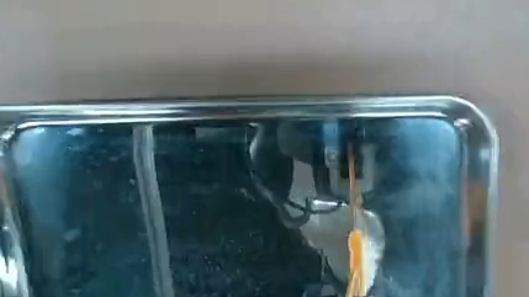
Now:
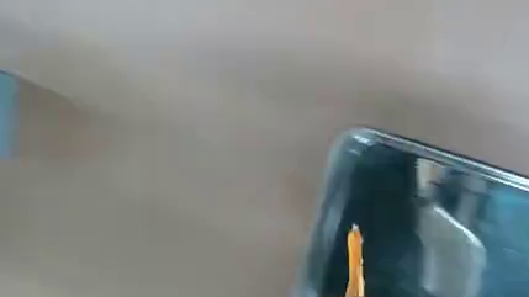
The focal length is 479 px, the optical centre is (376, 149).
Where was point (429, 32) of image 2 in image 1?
out of view
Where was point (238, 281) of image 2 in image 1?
out of view
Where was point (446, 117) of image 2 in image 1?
[131, 47]
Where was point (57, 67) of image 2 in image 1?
out of view
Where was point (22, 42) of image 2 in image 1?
out of view
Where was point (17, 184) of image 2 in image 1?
out of view
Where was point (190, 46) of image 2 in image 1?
out of view
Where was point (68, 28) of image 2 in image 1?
out of view
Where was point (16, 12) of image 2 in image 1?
out of view
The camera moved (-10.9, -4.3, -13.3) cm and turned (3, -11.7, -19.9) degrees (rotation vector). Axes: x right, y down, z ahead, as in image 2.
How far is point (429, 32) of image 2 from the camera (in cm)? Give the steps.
In image 1: out of view, so can't triangulate
Estimated depth ≈ 39.1 cm
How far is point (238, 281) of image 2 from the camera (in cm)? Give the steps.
In image 1: out of view, so can't triangulate
Estimated depth ≈ 45.5 cm
